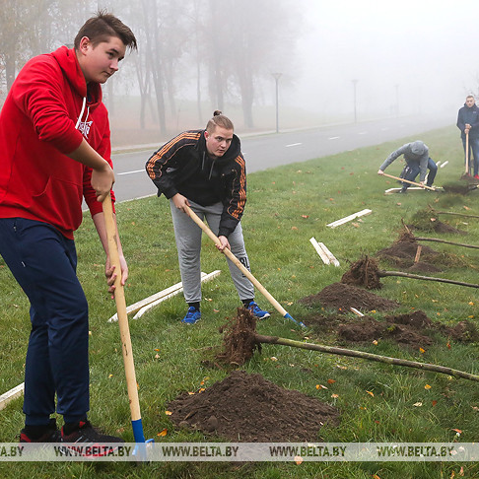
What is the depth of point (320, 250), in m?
8.109
